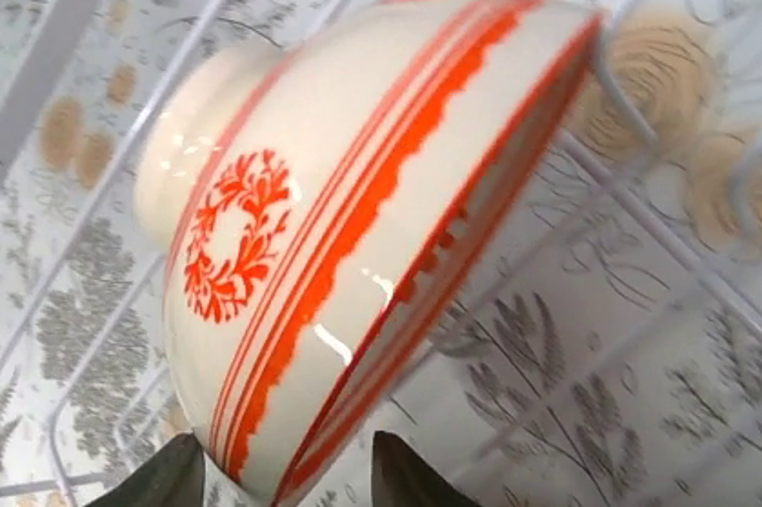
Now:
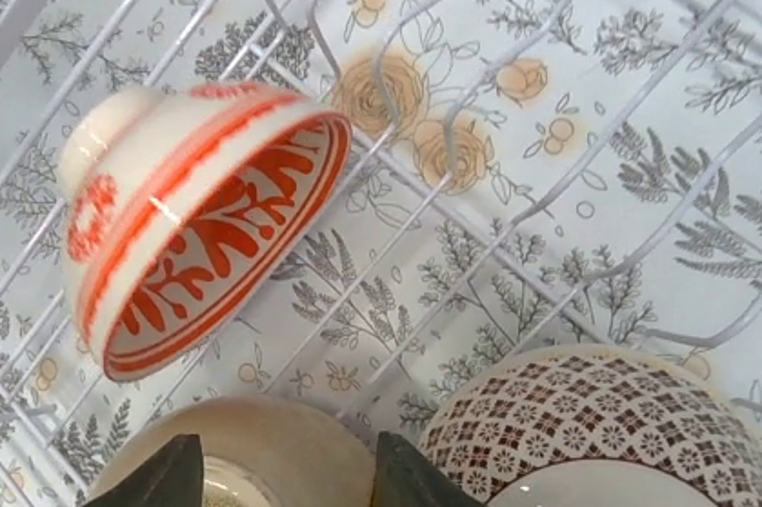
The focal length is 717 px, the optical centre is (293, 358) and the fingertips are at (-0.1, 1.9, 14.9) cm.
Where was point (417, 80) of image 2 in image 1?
[705, 67]
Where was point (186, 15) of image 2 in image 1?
out of view
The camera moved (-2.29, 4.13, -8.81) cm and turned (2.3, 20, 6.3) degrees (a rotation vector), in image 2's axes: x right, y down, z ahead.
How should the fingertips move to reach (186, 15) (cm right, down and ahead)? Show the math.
Match in image 1: out of view, so can't triangulate
Estimated depth ≈ 33.1 cm
Right of the camera ≈ -5.0 cm
Down from the camera ≈ -16.0 cm
From the fingertips = (right, down, depth) - fingertips = (-5.0, -16.0, 33.1) - (-0.1, 1.9, 14.9) = (-4.9, -17.9, 18.2) cm
Would closing now pinch that exact spot? no
